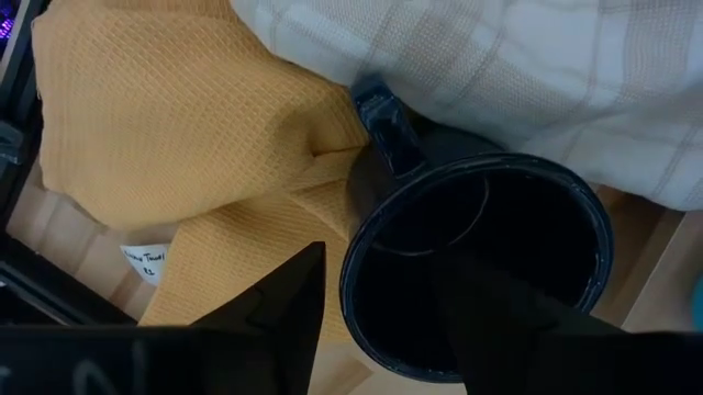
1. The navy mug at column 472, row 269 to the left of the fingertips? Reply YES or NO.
NO.
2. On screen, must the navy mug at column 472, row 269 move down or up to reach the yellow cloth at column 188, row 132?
Up.
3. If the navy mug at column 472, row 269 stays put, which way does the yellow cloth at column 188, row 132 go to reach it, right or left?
Right.
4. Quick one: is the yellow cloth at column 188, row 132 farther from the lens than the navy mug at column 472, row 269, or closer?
Farther.
